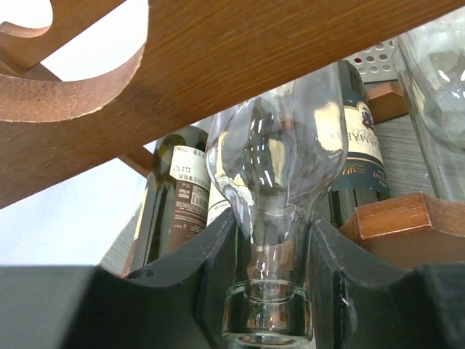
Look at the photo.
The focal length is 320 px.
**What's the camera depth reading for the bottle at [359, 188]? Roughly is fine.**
23 cm

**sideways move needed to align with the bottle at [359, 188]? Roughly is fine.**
6 cm right

